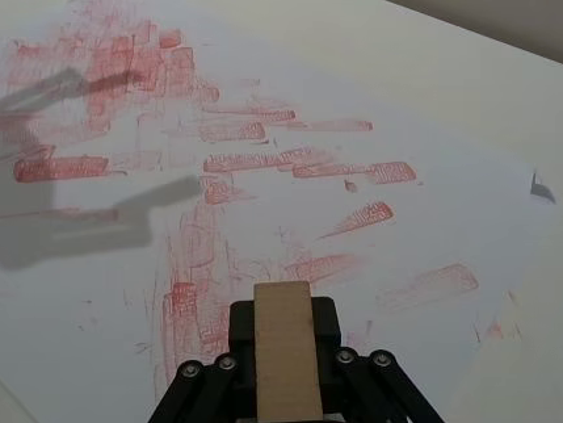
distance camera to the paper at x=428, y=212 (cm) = 22.9
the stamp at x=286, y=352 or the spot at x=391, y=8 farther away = spot at x=391, y=8
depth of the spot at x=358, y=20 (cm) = 31.6
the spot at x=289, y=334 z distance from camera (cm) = 15.1
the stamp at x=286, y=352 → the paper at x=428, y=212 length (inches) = 4.3
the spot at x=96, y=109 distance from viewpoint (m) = 0.253
